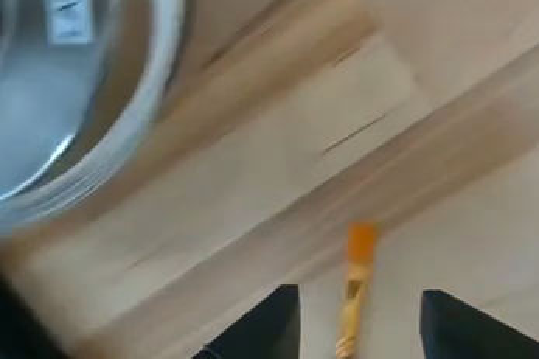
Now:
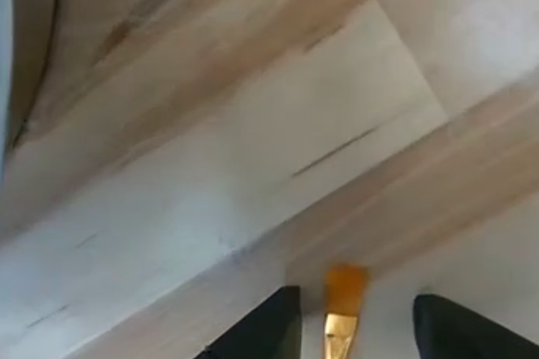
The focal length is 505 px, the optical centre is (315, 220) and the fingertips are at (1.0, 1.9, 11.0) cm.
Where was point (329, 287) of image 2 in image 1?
[349, 239]
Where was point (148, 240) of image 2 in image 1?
[221, 200]
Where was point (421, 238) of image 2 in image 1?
[416, 199]
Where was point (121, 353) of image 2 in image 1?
[193, 292]
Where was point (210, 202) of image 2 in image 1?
[265, 175]
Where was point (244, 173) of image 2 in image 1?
[290, 150]
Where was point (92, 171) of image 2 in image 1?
[188, 148]
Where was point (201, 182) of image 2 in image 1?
[260, 160]
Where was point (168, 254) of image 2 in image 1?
[234, 212]
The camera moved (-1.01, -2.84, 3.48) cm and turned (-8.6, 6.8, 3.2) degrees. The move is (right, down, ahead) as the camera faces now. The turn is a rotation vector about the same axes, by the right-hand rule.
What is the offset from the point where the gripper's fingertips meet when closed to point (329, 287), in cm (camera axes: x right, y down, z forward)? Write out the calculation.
Match in image 1: (349, 239)
Lens distortion: small
With the camera's turn undone = (349, 239) rotated by (8.6, -6.8, -3.2) degrees = (288, 163)
Shift in y = 163 - 287 = -124 px
Pixels from centre = 163 - 220 = -57 px
Depth = (focal length · move down - pixels from centre · move ahead) / shift = (505 · (-2.84) - (-57) · 3.48) / (-124) = (-1434.2 - (-198.36)) / (-124) = -1235.84 / (-124) = 10.0 cm
Right of the camera = (x - centre x) · depth / focal length = (329 - 315) · 10.0 / 505 = 0.3 cm
Down from the camera = (y - centre y) · depth / focal length = (287 - 220) · 10.0 / 505 = 1.3 cm
From the fingertips = (right, down, depth) - fingertips = (0.3, 1.3, 10.0) - (1.0, 1.9, 11.0) = (-0.7, -0.6, -1.0) cm
Would closing now pinch that exact spot? yes
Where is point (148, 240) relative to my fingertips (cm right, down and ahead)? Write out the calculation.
Match in image 1: (221, 200)
Lens distortion: small
With the camera's turn undone = (221, 200) rotated by (8.6, -6.8, -3.2) degrees = (152, 129)
Shift in y = 129 - 240 = -111 px
Pixels from centre = 129 - 220 = -91 px
Depth = (focal length · move down - pixels from centre · move ahead) / shift = (505 · (-2.84) - (-91) · 3.48) / (-111) = (-1434.2 - (-316.68)) / (-111) = -1117.52 / (-111) = 10.1 cm
Right of the camera = (x - centre x) · depth / focal length = (148 - 315) · 10.1 / 505 = -3.3 cm
Down from the camera = (y - centre y) · depth / focal length = (240 - 220) · 10.1 / 505 = 0.4 cm
From the fingertips = (right, down, depth) - fingertips = (-3.3, 0.4, 10.1) - (1.0, 1.9, 11.0) = (-4.3, -1.5, -0.9) cm
Would closing now pinch that exact spot? maybe
